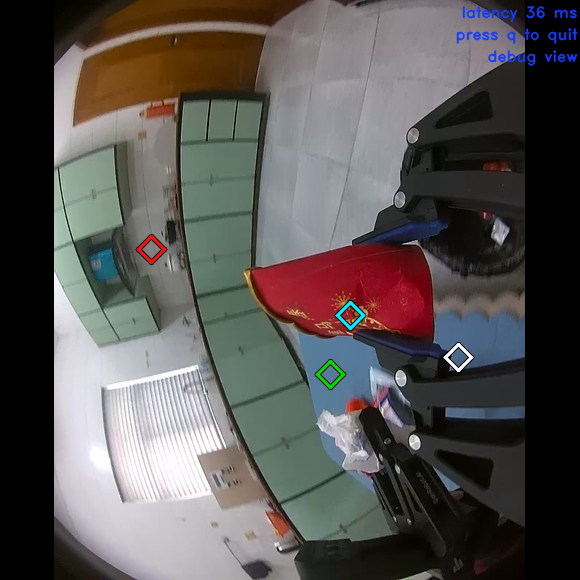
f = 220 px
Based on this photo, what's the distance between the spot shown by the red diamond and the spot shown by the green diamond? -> My estimate is 2.643 m.
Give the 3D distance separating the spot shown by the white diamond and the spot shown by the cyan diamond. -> Somewhere around 0.215 m.
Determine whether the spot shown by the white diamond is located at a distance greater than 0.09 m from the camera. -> Yes.
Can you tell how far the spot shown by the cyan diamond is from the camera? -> Somewhere near 0.090 m.
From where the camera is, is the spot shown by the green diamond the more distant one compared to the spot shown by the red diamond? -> No.
